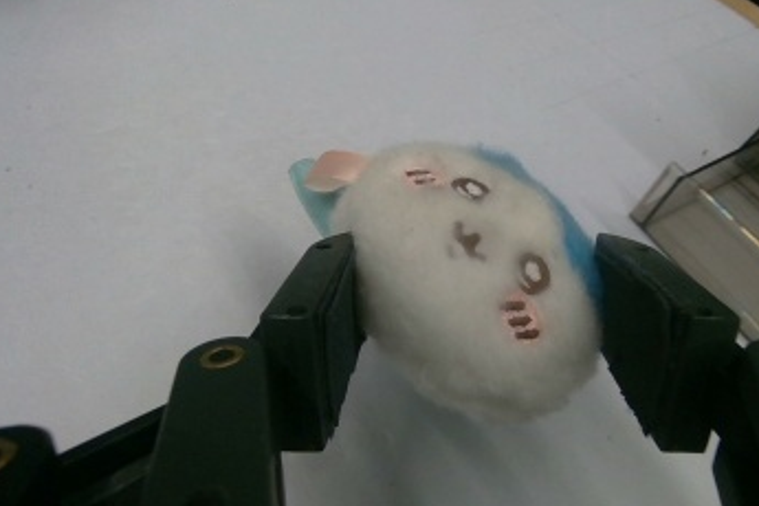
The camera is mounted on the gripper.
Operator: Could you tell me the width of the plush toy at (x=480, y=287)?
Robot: 4.7 centimeters.
